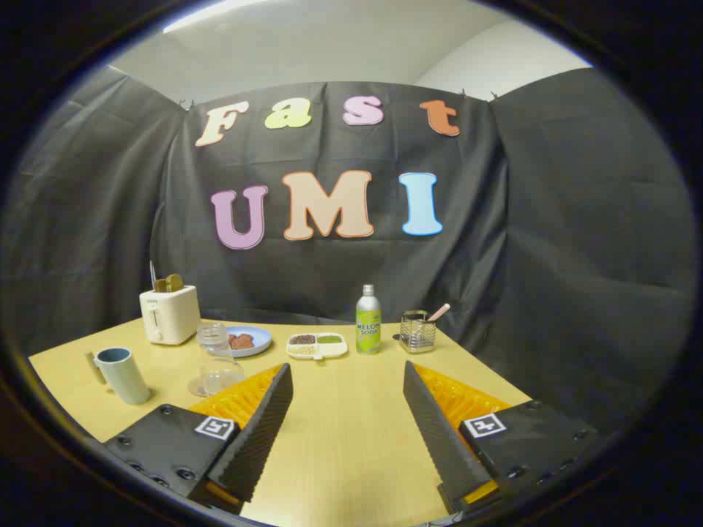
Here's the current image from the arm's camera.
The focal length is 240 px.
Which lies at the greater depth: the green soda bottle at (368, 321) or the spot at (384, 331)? the spot at (384, 331)
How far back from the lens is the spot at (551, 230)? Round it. 61 cm
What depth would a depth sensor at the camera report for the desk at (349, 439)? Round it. 24 cm
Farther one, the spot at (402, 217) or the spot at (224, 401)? the spot at (402, 217)
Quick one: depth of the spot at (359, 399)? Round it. 35 cm
